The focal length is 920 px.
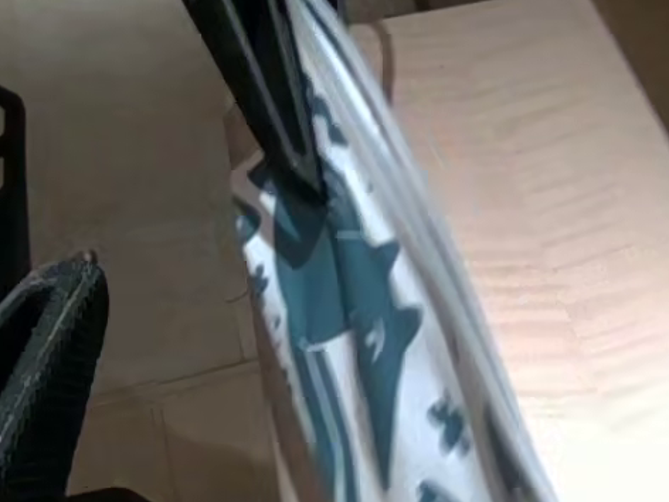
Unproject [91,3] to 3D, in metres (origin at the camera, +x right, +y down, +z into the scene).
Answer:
(-0.479, -0.485, 1.841)

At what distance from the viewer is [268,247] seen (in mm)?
230

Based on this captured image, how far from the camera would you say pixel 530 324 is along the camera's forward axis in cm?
38.1

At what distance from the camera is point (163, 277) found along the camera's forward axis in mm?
1390

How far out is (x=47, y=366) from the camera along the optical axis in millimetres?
96

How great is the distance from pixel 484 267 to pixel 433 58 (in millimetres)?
139

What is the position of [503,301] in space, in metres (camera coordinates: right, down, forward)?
(0.072, 0.022, 0.390)

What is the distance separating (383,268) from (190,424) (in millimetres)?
1070

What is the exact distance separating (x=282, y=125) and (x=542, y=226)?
0.223 meters

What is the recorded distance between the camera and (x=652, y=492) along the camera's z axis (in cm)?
33.1

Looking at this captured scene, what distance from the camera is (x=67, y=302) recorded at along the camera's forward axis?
0.347ft

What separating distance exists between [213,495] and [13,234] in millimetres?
657

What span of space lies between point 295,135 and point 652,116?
0.940ft

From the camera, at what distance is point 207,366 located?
127.4cm

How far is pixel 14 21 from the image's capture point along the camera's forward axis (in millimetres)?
1839

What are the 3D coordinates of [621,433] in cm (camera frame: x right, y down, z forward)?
(11.1, 7.0, 34.7)

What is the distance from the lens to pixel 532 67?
0.479m

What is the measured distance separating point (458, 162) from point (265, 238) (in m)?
0.228
